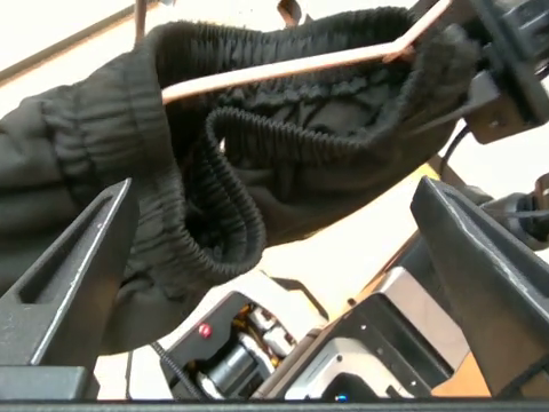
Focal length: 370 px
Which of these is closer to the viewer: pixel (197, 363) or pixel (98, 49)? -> Pixel (197, 363).
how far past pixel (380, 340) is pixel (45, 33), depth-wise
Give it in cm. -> 73.4 centimetres.
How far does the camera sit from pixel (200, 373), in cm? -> 94.7 centimetres.
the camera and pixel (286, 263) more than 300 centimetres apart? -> Nope.
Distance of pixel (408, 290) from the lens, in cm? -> 51.8 centimetres.
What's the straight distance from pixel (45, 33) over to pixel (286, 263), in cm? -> 114.0 centimetres.
